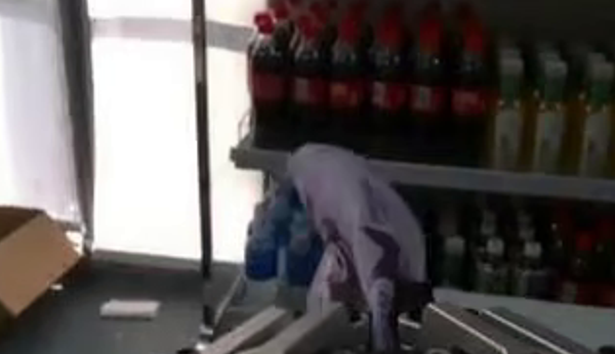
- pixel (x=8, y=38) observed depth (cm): 189.9
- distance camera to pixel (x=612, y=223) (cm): 115.7
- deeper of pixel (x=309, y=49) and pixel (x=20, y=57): pixel (x=20, y=57)
